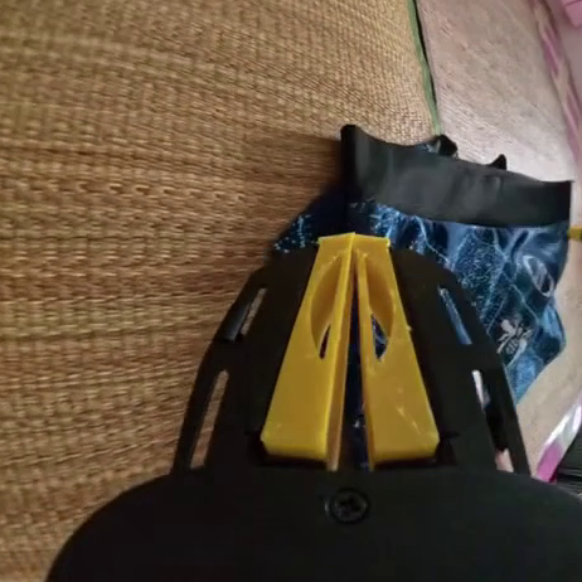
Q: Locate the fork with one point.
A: I can't find the fork in this picture.
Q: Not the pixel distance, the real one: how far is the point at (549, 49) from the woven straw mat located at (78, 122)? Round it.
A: 181 cm
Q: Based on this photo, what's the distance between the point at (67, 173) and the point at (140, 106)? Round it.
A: 7 cm
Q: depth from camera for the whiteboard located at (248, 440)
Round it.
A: I don't see a whiteboard.
